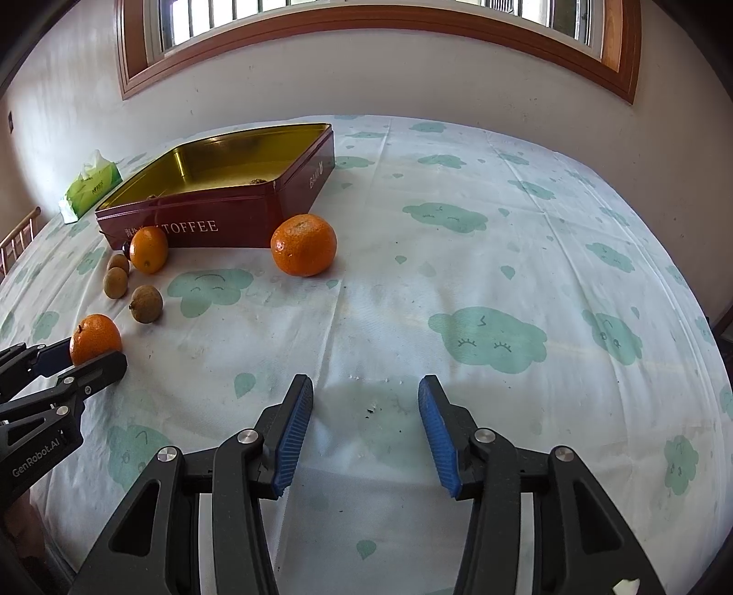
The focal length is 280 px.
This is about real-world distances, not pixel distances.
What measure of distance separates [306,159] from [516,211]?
202mm

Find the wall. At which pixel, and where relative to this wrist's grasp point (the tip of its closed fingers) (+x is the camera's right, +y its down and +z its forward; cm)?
(458, 78), offset (21.0, -56.0, 31.6)

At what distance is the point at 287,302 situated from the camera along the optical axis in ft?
0.53

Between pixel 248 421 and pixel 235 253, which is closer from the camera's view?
pixel 248 421

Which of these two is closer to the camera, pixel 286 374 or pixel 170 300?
pixel 286 374

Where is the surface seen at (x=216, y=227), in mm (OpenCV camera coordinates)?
(-112, -63, 185)

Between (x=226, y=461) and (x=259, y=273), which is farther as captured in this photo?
(x=259, y=273)

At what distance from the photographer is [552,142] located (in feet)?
1.61

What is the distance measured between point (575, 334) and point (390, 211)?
0.567 feet

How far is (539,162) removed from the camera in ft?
1.19

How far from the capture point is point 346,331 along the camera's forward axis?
149mm

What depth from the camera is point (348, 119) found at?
0.44 m

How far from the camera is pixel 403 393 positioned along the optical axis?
127mm

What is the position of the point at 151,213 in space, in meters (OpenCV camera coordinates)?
(-0.177, -0.082, 0.174)

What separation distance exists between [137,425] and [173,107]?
945 millimetres

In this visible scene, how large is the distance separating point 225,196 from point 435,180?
0.692 feet

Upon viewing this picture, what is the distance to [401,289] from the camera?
169mm

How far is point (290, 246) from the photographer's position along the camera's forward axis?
15.7 cm
